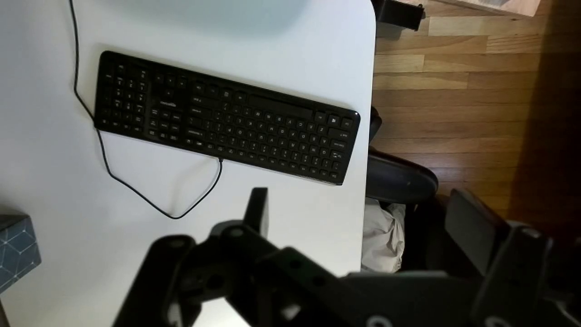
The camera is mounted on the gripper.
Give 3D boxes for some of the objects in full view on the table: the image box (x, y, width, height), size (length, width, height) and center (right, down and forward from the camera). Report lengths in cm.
- black keyboard: [94, 51, 266, 134], [44.6, 13.9, 1.9], [-11.0, -7.6, 58.6] cm

